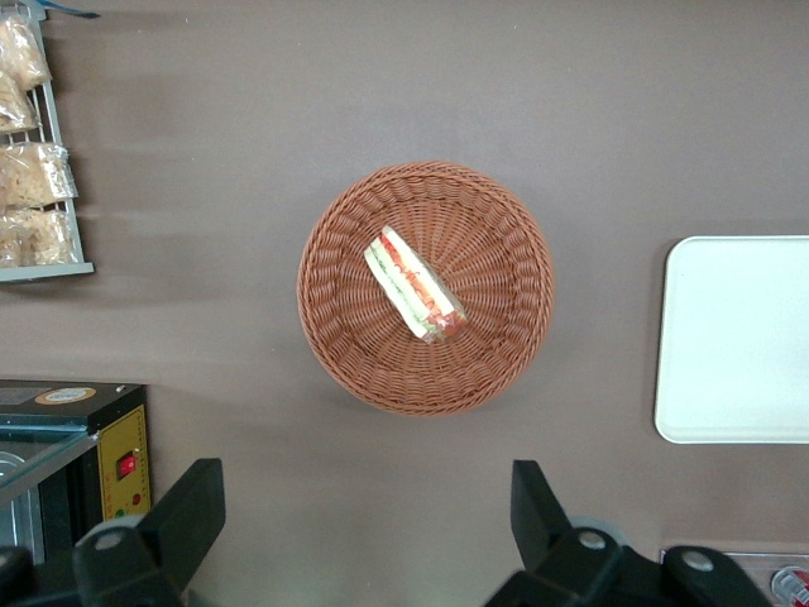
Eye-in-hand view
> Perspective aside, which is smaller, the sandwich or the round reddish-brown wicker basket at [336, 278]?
sandwich
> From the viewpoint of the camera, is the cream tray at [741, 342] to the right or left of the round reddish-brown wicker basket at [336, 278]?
right
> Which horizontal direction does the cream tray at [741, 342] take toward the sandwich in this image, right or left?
left
